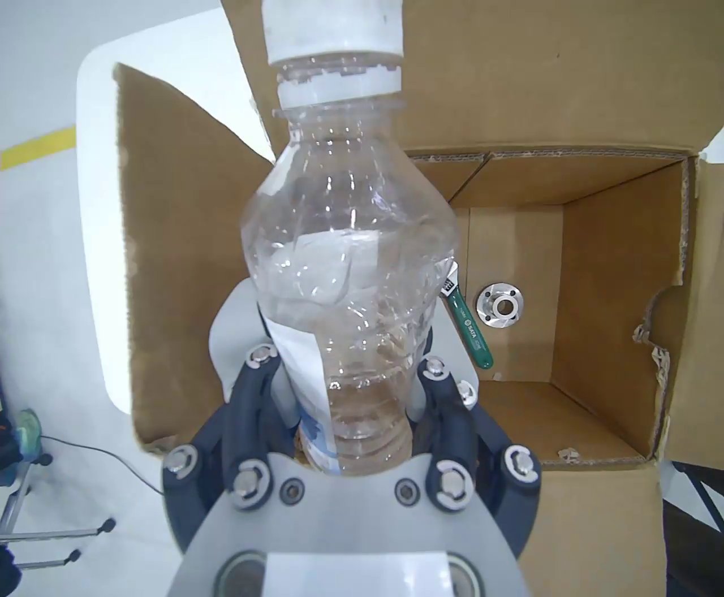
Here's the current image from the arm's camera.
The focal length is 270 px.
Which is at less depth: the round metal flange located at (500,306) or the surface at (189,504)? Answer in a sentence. That's the surface at (189,504).
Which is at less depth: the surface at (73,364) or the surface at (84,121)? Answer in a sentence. That's the surface at (84,121).
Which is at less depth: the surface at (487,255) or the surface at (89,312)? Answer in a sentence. That's the surface at (487,255).
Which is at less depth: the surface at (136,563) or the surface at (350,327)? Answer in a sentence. That's the surface at (350,327).
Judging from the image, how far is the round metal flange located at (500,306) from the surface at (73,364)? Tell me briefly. Estimated: 1662 mm.
